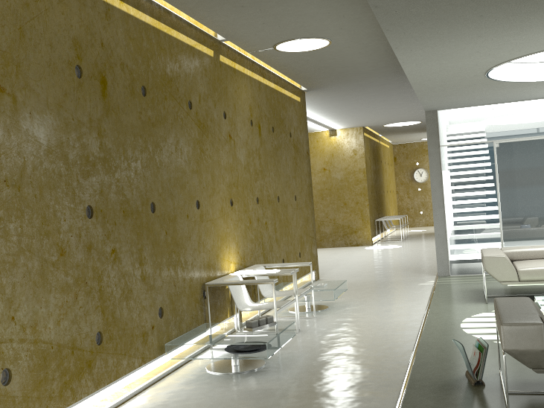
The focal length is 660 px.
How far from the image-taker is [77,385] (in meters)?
4.36

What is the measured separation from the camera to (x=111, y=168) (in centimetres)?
499

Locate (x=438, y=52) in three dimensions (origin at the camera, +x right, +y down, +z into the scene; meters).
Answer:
(1.57, -1.42, 6.24)

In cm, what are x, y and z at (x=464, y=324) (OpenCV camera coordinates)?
(198, 125, 687)

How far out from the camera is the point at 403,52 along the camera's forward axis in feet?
20.0

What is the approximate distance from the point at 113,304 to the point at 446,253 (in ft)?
23.5

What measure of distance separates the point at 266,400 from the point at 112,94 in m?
2.58

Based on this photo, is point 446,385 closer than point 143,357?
Yes

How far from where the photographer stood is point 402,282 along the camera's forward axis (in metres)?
10.4

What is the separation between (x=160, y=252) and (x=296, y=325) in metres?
2.05

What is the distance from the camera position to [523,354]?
405cm

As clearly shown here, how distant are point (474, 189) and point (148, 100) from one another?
6.61 m

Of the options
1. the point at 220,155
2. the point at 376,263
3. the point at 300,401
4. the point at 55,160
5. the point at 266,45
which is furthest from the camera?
the point at 376,263

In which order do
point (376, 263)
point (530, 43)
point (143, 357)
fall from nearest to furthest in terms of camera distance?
point (143, 357)
point (530, 43)
point (376, 263)

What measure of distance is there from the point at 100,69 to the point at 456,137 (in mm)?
7171

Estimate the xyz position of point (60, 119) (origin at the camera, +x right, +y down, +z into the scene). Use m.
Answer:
(-1.42, -0.57, 4.40)

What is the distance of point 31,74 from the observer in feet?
13.6

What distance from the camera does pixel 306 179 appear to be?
36.8 feet

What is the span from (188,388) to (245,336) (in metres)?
0.68

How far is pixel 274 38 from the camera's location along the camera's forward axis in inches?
300

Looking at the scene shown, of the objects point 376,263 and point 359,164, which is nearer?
point 376,263

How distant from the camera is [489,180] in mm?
10591

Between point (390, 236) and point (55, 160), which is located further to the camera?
point (390, 236)
